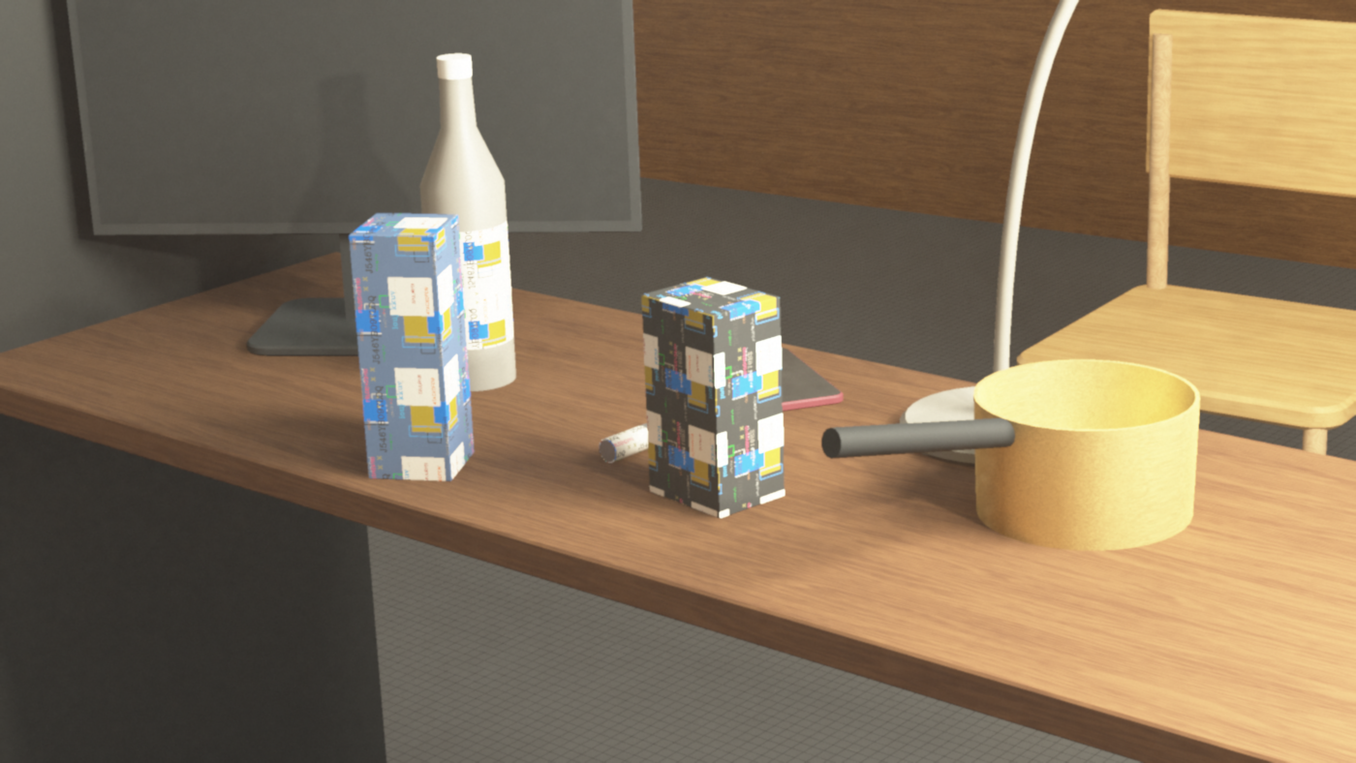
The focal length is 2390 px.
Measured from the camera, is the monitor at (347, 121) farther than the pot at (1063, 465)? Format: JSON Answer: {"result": true}
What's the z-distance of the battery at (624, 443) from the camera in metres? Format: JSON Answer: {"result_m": 1.99}
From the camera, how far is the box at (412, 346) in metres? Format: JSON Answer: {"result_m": 1.93}
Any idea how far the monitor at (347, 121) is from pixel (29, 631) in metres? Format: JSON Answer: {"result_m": 0.62}
